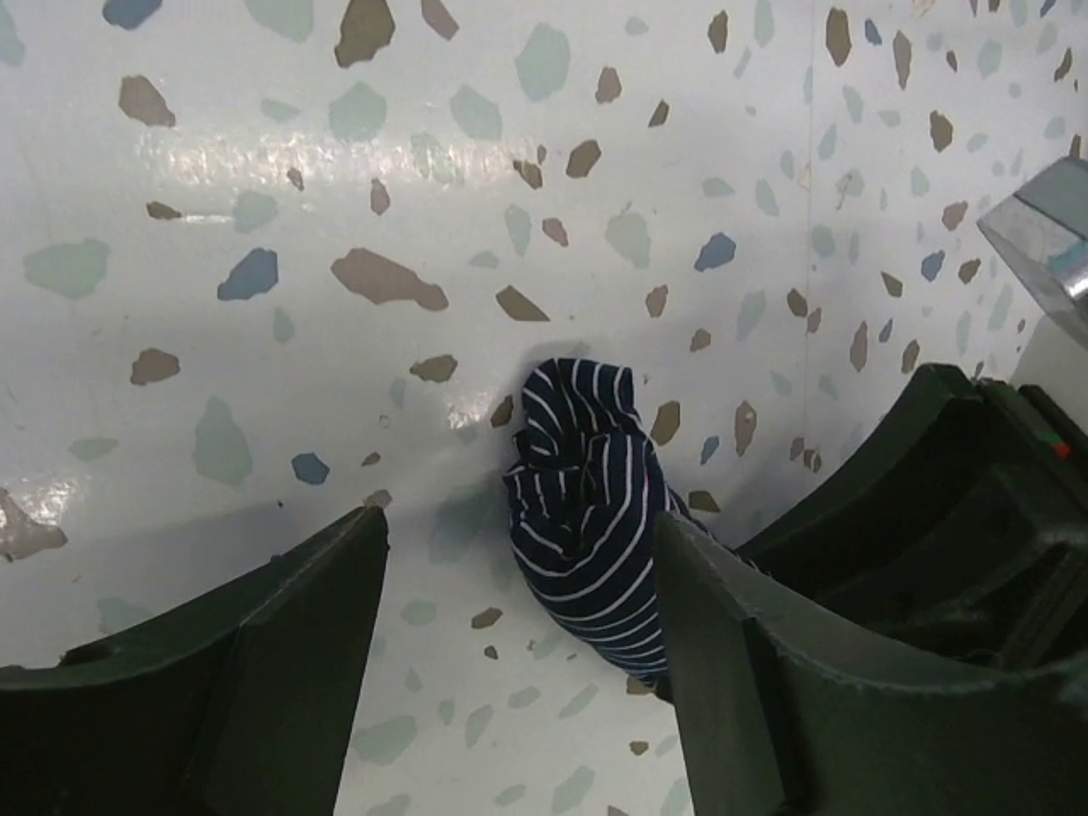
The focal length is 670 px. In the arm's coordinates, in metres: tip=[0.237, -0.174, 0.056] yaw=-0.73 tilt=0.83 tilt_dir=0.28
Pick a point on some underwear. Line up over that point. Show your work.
Underwear: pixel (587, 512)
Going straight down, the gripper lands at: (440, 475)
Gap right in the picture: about 0.030 m
Gap up in the picture: about -0.007 m
Picture right, in the arm's axes = (cos(yaw), sin(yaw)) = (cos(-0.73), sin(-0.73)) = (0.745, -0.667)
Picture up, in the arm's axes = (-sin(yaw), cos(yaw)) = (0.667, 0.745)
Move = gap right * picture right + gap up * picture up = 0.030 * (0.745, -0.667) + (-0.007) * (0.667, 0.745) = (0.018, -0.025) m
Goal = tip + move = (0.237, -0.174) + (0.018, -0.025) = (0.255, -0.199) m
Length of the move = sqrt(0.018^2 + (-0.025)^2) = 0.031 m
Lined up already (within 0.02 m)? 0.031 >= 0.02, so no
